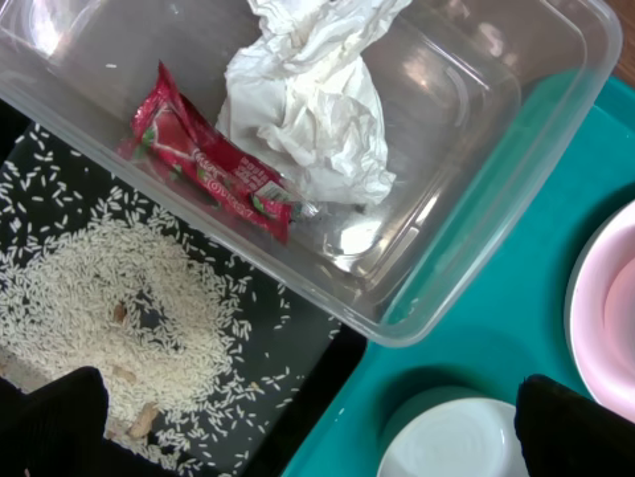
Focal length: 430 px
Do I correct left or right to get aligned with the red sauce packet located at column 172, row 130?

left

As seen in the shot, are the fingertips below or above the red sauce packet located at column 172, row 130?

below

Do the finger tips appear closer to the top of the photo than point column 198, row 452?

yes

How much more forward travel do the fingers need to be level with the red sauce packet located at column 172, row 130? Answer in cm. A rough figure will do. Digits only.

19

